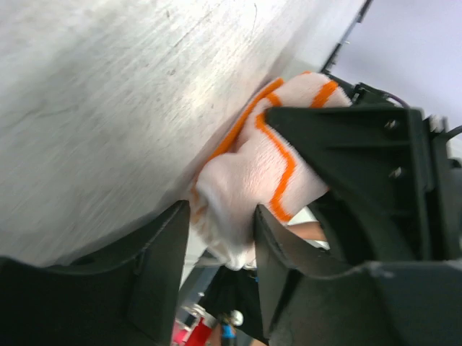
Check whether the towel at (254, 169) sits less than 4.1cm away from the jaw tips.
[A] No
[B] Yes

[B] Yes

